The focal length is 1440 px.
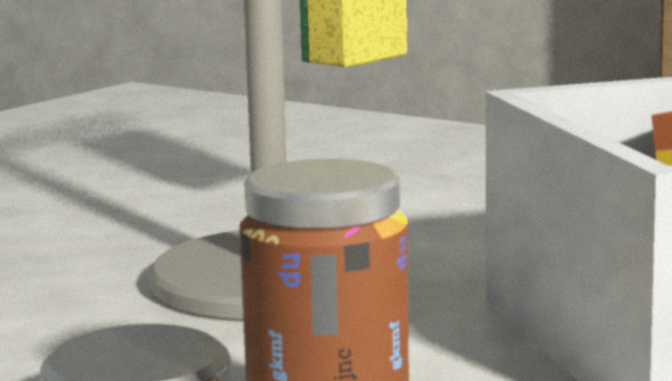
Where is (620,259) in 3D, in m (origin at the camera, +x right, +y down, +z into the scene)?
(0.126, 0.031, 0.641)

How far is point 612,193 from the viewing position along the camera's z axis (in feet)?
2.11

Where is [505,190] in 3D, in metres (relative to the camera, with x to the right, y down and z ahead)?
(0.091, 0.000, 0.772)

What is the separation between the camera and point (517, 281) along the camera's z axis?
76.6 cm

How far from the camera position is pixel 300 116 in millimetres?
1326

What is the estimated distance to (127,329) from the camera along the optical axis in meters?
0.68

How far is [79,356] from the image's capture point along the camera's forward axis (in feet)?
2.13

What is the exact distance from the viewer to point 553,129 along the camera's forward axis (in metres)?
0.70

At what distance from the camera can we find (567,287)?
70.1cm

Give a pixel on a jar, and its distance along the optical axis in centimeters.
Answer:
(325, 297), 57.0 centimeters

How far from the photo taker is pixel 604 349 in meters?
0.67
